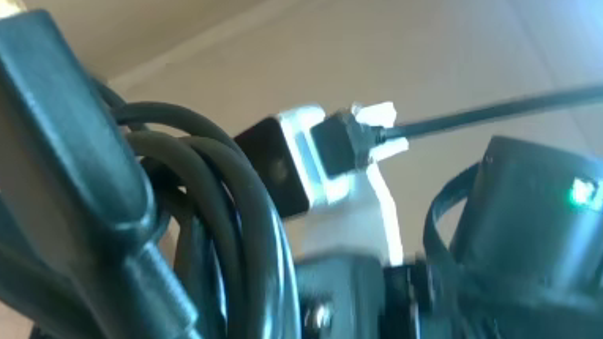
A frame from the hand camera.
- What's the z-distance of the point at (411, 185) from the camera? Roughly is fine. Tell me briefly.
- Estimated at 829 mm.
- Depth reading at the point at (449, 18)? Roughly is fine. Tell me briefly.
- Depth: 835 mm.
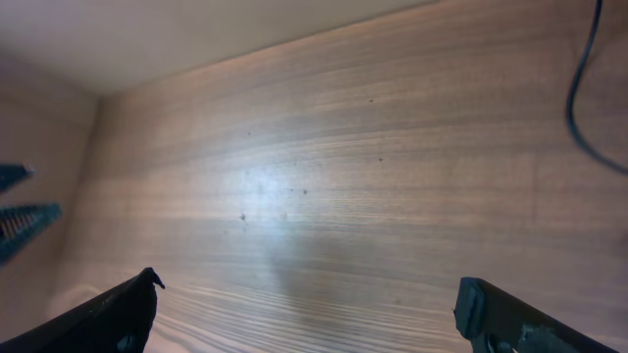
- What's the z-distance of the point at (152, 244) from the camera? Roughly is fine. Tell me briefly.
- Estimated at 713 mm.
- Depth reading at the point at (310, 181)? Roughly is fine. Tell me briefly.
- Depth: 571 mm.
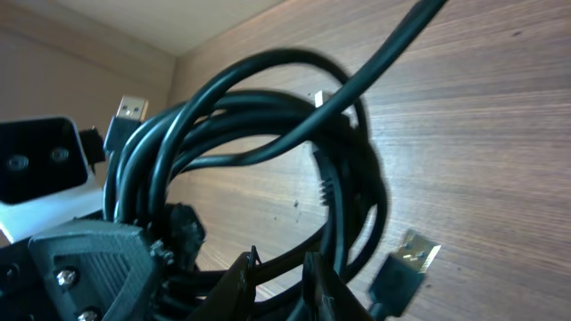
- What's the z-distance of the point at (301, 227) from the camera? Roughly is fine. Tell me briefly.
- Estimated at 427 mm.
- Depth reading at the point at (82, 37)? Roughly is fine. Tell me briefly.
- Depth: 769 mm.
